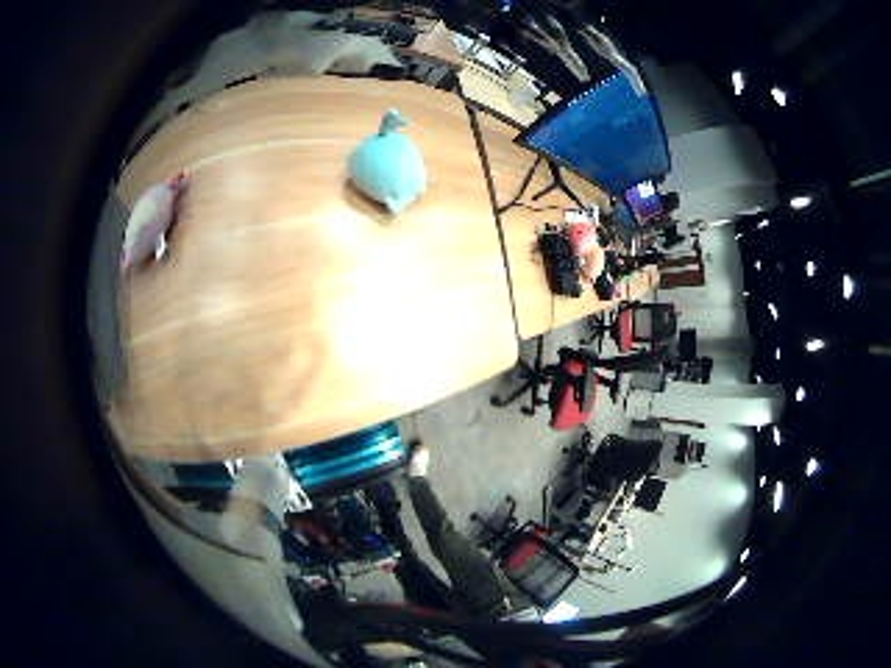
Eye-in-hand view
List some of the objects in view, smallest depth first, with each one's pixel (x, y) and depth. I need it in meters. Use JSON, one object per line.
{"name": "light blue plush toy", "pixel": [388, 165], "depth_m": 0.234}
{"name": "black electronic device", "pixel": [561, 260], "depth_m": 0.576}
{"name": "black electronic device", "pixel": [605, 288], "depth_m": 0.791}
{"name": "black electronic device", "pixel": [605, 235], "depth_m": 0.929}
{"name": "red office chair", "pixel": [572, 399], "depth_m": 1.040}

